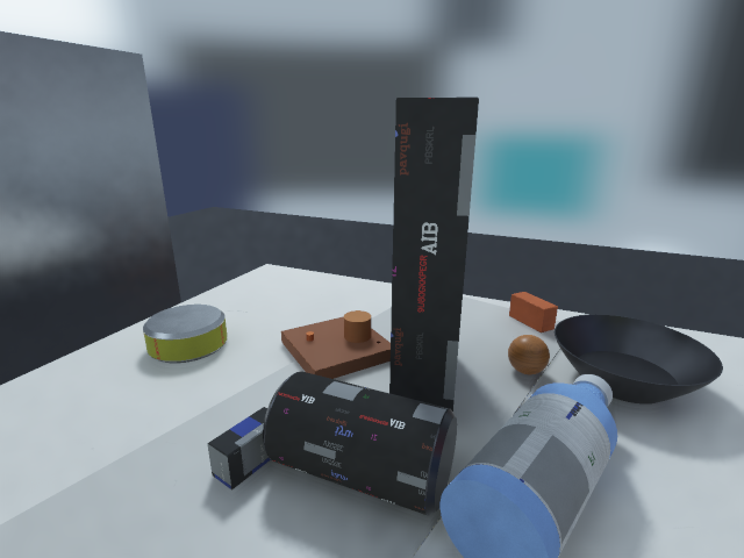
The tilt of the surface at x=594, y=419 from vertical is 53°.
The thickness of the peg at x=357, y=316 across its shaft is 3.1 centimetres.
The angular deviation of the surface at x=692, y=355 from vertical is 35°.
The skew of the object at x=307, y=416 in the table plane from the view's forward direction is 67°.
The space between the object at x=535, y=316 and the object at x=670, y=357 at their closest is 4.3 centimetres.
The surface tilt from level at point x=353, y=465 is 80°.
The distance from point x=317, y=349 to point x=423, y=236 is 20.3 centimetres.
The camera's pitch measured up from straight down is 70°.
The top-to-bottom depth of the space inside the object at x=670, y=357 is 3.2 centimetres.
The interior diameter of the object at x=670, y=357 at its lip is 13.6 centimetres.
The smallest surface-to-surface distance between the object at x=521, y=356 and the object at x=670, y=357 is 1.0 centimetres.
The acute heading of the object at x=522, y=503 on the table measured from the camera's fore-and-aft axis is 42°.
